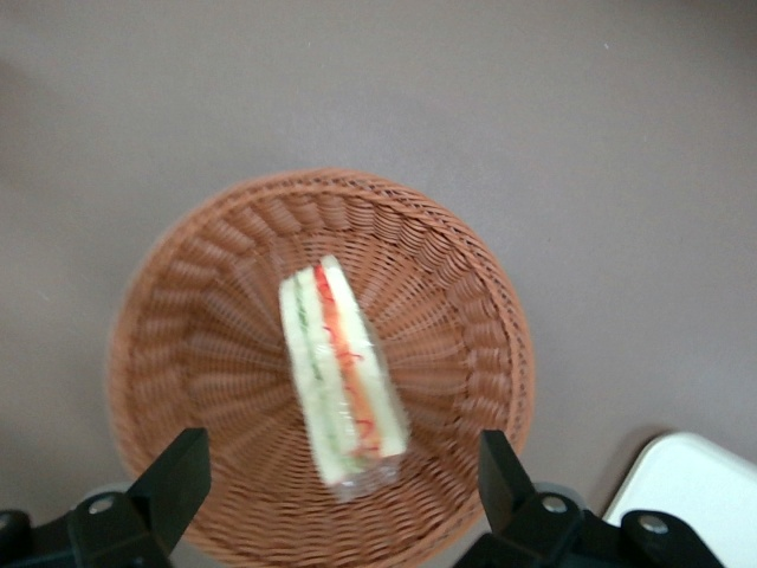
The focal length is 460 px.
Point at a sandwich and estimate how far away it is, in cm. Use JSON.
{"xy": [337, 368], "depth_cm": 26.5}
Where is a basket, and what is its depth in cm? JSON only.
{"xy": [214, 343], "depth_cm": 35.1}
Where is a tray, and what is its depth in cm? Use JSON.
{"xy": [698, 485], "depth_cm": 38.3}
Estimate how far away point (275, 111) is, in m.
0.352
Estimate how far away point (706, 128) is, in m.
0.366
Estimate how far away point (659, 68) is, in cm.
36.1
